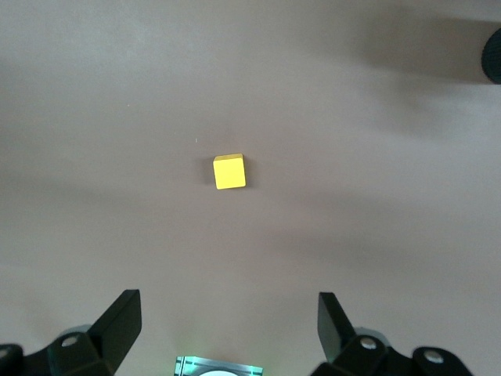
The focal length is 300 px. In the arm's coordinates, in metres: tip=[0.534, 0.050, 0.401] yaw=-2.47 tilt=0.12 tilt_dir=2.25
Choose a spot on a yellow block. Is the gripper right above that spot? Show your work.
Yellow block: pixel (228, 171)
Spot straight below the gripper: (243, 175)
Error right in the picture ≈ -0.024 m
Error up in the picture ≈ 0.006 m
Picture right, in the arm's axes = (cos(yaw), sin(yaw)) = (cos(-2.47), sin(-2.47)) = (-0.783, -0.622)
Picture up, in the arm's axes = (-sin(yaw), cos(yaw)) = (0.622, -0.783)
Move = error right · picture right + error up · picture up = -0.024 · (-0.783, -0.622) + 0.006 · (0.622, -0.783) = (0.023, 0.010) m
New position = tip + move = (0.534, 0.050) + (0.023, 0.010) = (0.557, 0.060) m
Length of the move = √(0.023² + 0.010²) = 0.025 m
Lined up (within 0.02 m)? 0.025 ≥ 0.02, so no
